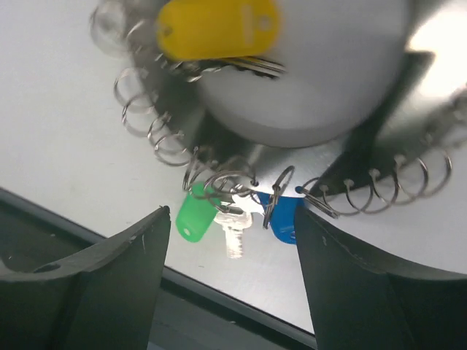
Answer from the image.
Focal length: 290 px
Should a gripper that must stay clear of the yellow-tagged key at x=197, y=29 avoid moving right from the blue-tagged key at x=282, y=220, as seen by the camera?
A) yes
B) no
Answer: B)
A mislabeled point sits on the yellow-tagged key at x=197, y=29 although it was supposed to mark the blue-tagged key at x=282, y=220. Is the mistake an offset to the right or left?
A) left
B) right
Answer: A)
If the camera's near clipping plane were pushed steadily outward, which of the green-tagged key at x=197, y=214 or the yellow-tagged key at x=197, y=29 would get clipped first?
A) the green-tagged key
B) the yellow-tagged key
Answer: B)
